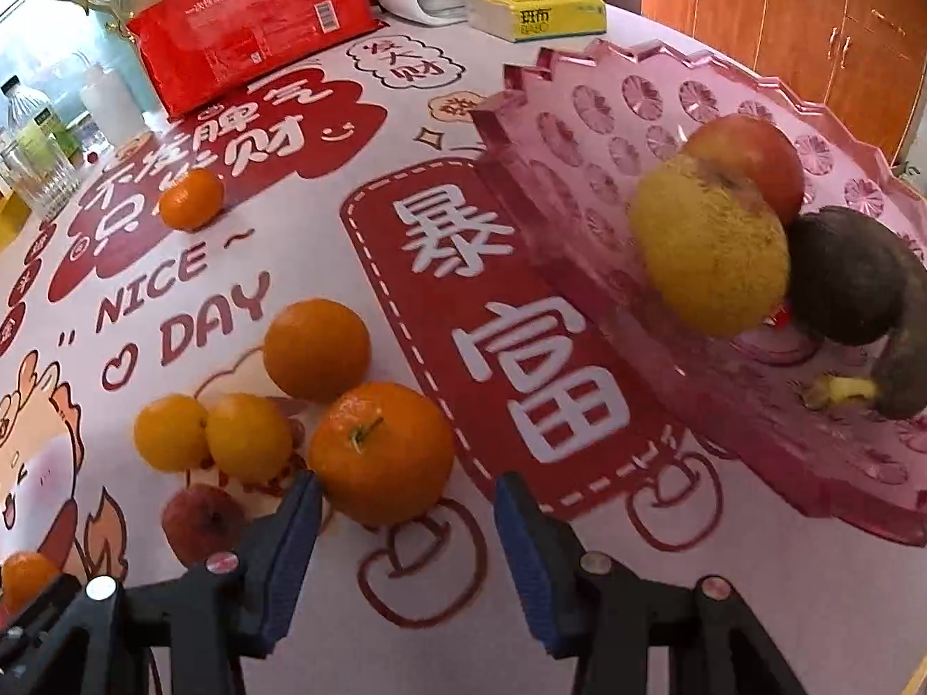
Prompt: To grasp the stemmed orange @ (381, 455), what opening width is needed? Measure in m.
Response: Approximately 0.043 m.

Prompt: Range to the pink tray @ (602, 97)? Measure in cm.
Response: Approximately 17.6 cm.

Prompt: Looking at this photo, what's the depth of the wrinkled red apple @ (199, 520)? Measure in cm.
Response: Approximately 12.6 cm.

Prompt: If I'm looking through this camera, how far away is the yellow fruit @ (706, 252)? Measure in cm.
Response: Approximately 10.7 cm.

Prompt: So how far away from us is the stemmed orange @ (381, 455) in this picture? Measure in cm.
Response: Approximately 11.7 cm.

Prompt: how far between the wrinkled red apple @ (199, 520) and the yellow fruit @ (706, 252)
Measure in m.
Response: Approximately 0.188 m.

